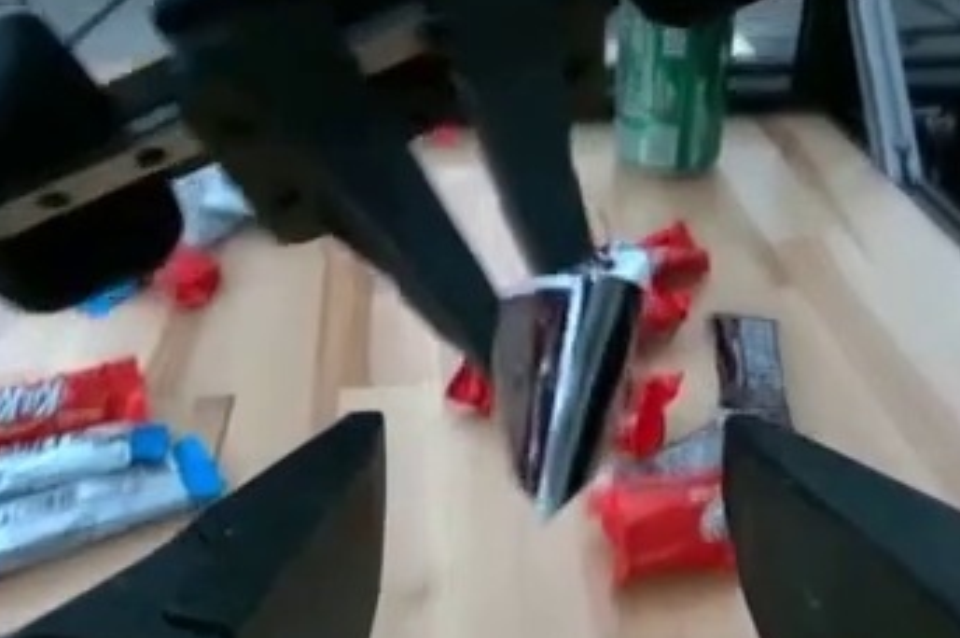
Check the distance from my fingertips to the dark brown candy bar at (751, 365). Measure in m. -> Around 0.292 m.
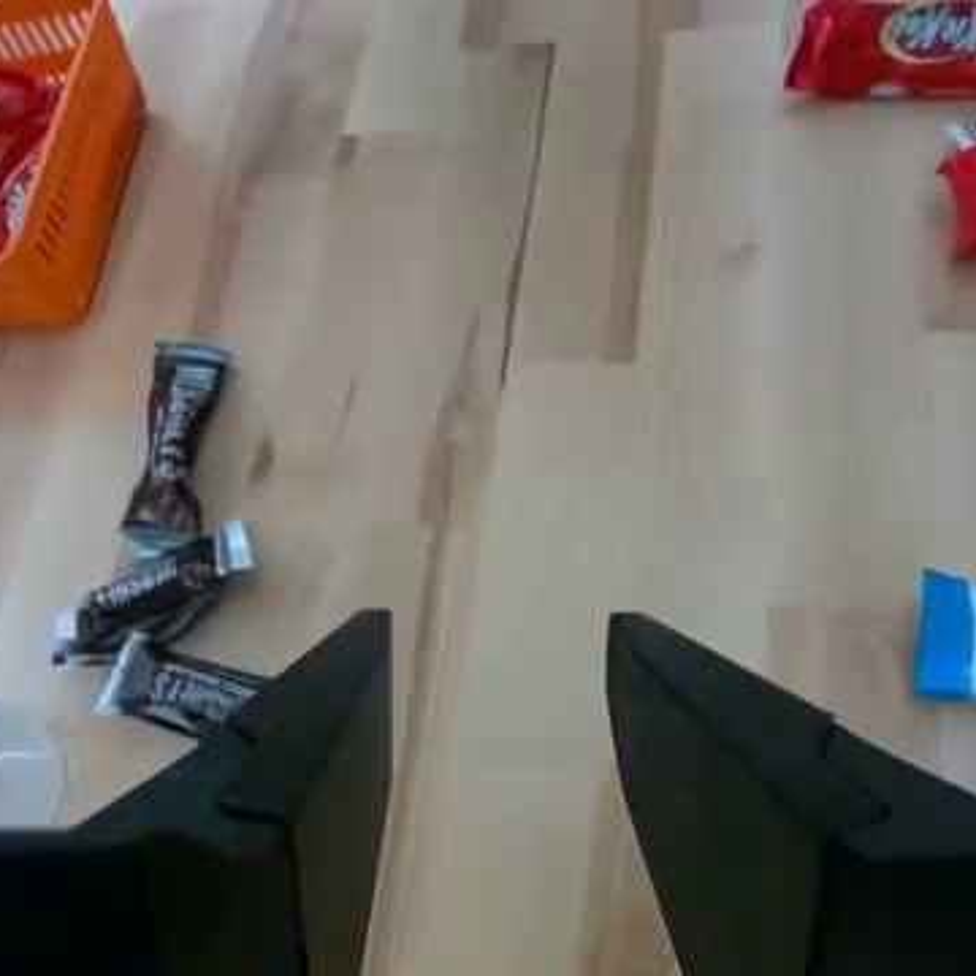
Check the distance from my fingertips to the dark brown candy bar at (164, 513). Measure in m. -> Around 0.218 m.
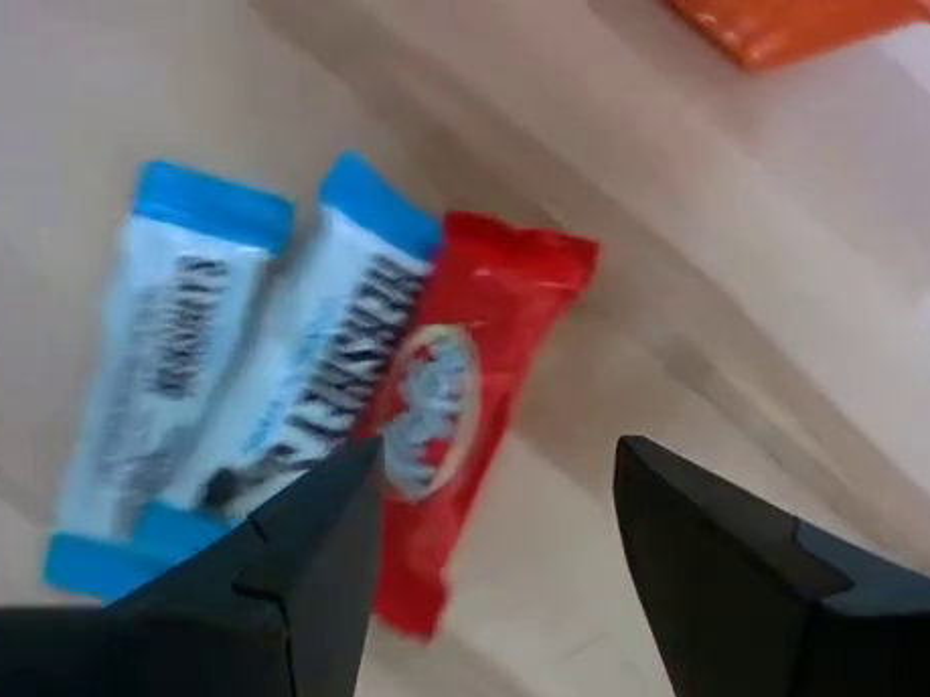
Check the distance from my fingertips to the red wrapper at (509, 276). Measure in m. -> Around 0.044 m.
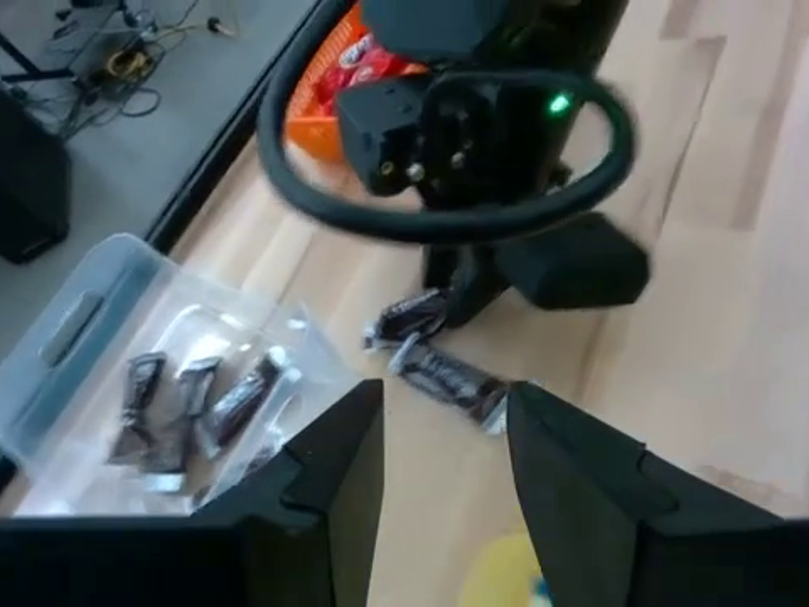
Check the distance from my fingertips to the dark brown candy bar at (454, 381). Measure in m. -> Around 0.187 m.
